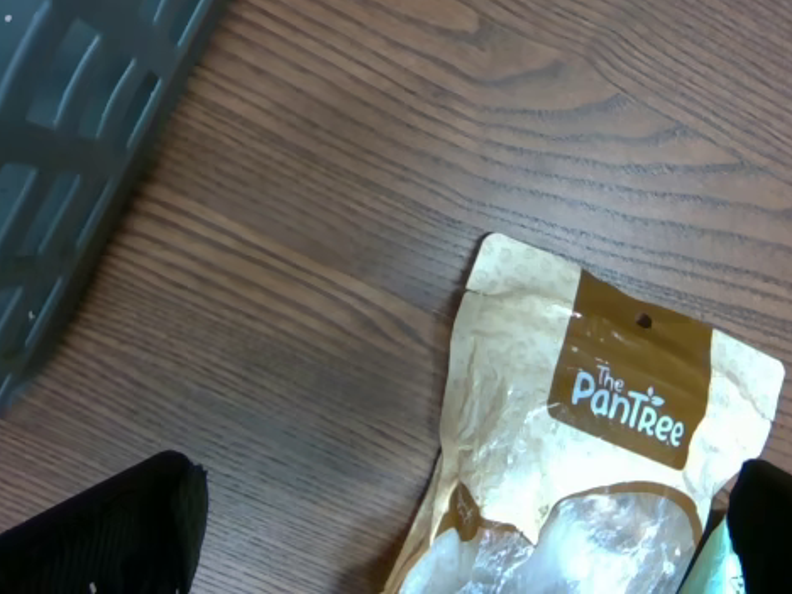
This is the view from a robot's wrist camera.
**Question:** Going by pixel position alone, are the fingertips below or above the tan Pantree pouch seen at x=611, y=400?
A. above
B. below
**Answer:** B.

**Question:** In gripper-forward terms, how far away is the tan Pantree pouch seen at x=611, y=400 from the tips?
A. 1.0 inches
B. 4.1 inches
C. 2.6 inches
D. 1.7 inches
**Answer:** B.

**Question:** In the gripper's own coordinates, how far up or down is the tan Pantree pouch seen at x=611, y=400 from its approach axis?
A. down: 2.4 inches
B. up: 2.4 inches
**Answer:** A.

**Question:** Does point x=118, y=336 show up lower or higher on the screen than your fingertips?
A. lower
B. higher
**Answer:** B.

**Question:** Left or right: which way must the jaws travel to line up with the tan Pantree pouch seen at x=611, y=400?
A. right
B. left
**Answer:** A.

